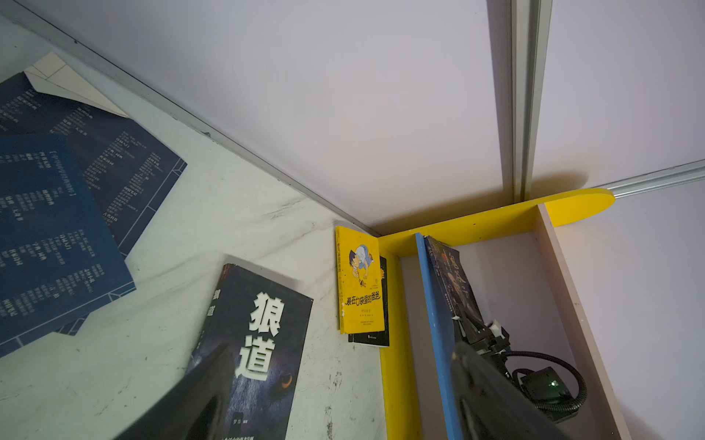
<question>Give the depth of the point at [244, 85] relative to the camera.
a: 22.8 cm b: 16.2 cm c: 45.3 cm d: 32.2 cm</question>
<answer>d</answer>
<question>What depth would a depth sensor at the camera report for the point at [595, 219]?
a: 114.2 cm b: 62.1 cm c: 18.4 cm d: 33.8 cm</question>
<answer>b</answer>
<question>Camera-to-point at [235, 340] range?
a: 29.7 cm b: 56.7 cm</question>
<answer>a</answer>
